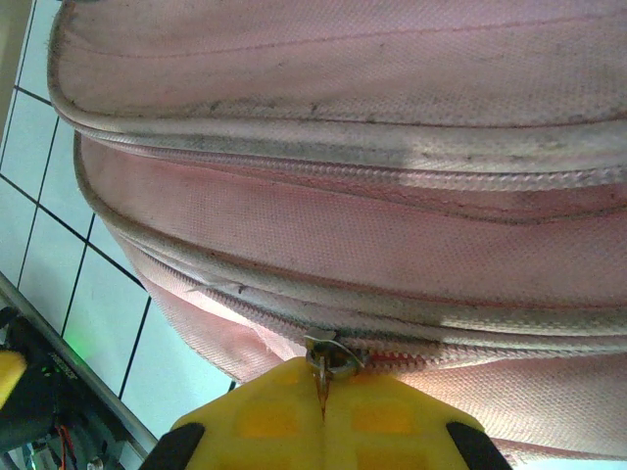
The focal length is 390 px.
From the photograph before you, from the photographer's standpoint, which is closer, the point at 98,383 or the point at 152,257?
the point at 152,257

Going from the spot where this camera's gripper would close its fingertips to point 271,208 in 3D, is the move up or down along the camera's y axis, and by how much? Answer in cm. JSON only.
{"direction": "up", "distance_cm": 4.2}

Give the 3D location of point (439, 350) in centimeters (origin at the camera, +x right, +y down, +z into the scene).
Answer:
(2.4, 2.1, 7.2)

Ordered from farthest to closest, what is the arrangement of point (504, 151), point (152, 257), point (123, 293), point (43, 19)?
point (43, 19), point (123, 293), point (152, 257), point (504, 151)

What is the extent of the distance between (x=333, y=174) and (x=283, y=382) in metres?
0.04

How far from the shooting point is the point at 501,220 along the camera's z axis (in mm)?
70

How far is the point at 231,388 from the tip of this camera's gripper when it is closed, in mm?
187

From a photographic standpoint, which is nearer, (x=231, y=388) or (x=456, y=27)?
(x=456, y=27)

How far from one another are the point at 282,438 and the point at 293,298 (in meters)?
0.03

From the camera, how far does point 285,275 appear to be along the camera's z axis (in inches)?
3.39

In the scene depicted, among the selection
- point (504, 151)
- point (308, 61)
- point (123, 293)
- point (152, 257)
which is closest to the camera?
point (504, 151)

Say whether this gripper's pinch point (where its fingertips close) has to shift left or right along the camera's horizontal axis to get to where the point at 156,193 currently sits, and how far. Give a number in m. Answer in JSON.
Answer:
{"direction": "left", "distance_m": 0.047}

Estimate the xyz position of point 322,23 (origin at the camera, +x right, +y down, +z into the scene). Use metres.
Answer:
(0.002, -0.051, 0.090)

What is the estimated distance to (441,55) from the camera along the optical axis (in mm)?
74

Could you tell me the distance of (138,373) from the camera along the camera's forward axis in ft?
1.00

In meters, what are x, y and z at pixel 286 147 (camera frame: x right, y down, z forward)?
(-0.005, -0.019, 0.078)

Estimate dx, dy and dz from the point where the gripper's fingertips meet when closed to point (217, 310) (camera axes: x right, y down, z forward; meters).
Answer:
(-0.028, -0.015, 0.012)

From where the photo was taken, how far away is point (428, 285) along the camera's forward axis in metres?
0.07

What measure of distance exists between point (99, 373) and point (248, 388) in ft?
1.05

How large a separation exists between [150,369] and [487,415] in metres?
0.28

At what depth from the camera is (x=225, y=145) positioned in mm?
86

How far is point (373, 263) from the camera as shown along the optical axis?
0.08 m

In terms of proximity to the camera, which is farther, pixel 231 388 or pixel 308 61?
pixel 231 388

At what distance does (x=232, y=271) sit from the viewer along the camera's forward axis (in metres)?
0.09

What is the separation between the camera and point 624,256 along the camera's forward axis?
0.202 ft

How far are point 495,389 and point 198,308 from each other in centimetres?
7.8

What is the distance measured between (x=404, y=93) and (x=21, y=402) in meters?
0.39
